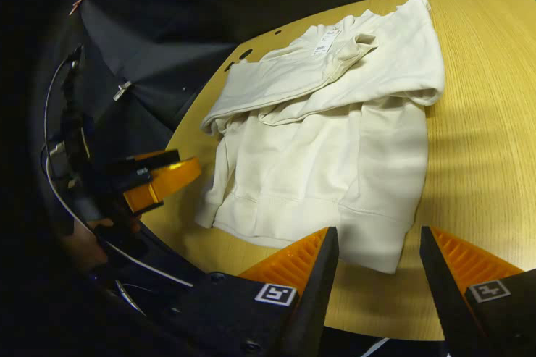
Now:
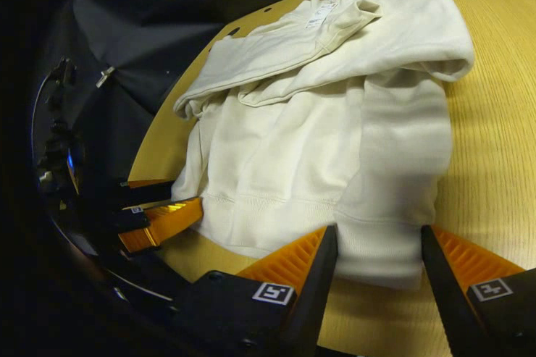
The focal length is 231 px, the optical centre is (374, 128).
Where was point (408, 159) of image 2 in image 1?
[393, 167]
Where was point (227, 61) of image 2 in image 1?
[246, 84]
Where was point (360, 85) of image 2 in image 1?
[358, 109]
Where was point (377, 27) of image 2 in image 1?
[373, 57]
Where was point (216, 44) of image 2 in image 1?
[233, 67]
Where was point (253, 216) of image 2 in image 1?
[273, 212]
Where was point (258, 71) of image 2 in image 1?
[275, 96]
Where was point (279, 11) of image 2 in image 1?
[288, 35]
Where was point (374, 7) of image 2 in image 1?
[371, 39]
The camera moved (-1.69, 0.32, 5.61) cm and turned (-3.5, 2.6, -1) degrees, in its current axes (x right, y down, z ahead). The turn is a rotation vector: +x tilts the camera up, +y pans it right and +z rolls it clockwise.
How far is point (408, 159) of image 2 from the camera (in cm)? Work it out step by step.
In image 1: (393, 167)
Lens distortion: small
Corrected for the turn = (393, 167) rotated by (3.5, -2.6, 1) degrees = (382, 153)
Parallax in x = 382 - 408 = -26 px
Pixels from centre = 382 - 374 = 8 px
Depth = (focal length × move right - pixels from centre × move ahead) / parallax = (231 × (-1.69) - 8 × 5.61) / (-26) = (-390.39 - 44.88) / (-26) = -435.27 / (-26) = 16.7 cm
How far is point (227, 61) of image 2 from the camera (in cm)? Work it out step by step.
In image 1: (246, 84)
Lens distortion: too large to triangulate
Depth ≈ 32.8 cm
